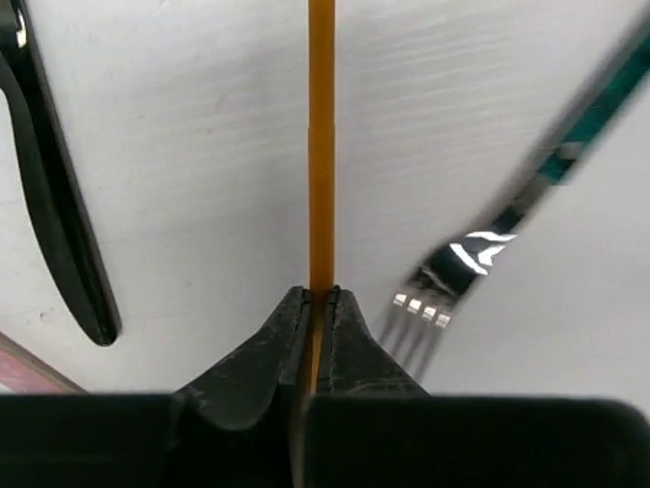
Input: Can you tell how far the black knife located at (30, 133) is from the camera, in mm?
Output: 182 mm
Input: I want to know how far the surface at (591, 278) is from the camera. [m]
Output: 0.221 m
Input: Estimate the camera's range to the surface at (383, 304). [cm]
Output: 22.1 cm
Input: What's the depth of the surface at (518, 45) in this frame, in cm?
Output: 18.0 cm
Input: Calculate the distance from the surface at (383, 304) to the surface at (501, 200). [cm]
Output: 6.0 cm
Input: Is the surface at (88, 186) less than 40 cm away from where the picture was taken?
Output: yes
